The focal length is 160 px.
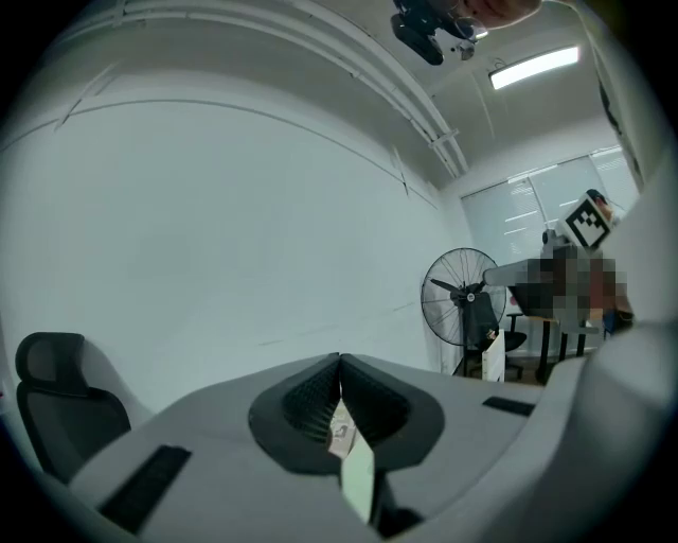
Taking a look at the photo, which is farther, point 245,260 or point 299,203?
point 299,203

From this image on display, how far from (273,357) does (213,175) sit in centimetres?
69.6

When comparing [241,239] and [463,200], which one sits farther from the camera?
[463,200]

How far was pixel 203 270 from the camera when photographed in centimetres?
40.9

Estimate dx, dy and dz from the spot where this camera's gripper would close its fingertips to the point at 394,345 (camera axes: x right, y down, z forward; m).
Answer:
(0.334, 0.377, 0.768)

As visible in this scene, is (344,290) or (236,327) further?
(344,290)

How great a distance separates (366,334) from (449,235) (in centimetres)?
227.5

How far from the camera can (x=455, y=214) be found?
211.5 cm

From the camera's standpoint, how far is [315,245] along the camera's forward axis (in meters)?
0.669

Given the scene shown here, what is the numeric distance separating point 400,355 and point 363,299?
19.13 inches

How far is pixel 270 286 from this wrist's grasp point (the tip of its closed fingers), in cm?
48.5

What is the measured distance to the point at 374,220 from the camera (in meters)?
0.964

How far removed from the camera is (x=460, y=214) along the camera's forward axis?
6.738 ft

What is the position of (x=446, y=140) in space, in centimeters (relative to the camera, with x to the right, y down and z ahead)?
(124.8, -152.0, 129.4)

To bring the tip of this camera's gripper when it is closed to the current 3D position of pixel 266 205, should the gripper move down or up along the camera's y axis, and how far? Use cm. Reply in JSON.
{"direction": "up", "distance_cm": 31.8}

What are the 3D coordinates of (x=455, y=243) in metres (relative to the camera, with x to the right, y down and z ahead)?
(1.822, -0.463, 2.127)

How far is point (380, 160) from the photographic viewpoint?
1209mm

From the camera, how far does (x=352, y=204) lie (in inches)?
33.99

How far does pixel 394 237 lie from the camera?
1.074 metres

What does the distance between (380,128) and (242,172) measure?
1911 millimetres

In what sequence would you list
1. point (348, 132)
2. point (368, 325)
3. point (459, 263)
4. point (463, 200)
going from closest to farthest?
point (368, 325) → point (348, 132) → point (459, 263) → point (463, 200)

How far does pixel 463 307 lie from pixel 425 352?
0.490 m

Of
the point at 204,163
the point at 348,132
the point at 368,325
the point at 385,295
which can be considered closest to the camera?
the point at 204,163

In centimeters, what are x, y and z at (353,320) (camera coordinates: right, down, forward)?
(7.4, 22.2, 72.4)

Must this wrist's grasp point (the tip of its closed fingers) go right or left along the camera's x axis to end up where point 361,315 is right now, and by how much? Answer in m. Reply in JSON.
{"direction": "right", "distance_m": 0.111}

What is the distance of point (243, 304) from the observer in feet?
1.531

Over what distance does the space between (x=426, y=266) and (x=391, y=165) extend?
103.4 centimetres
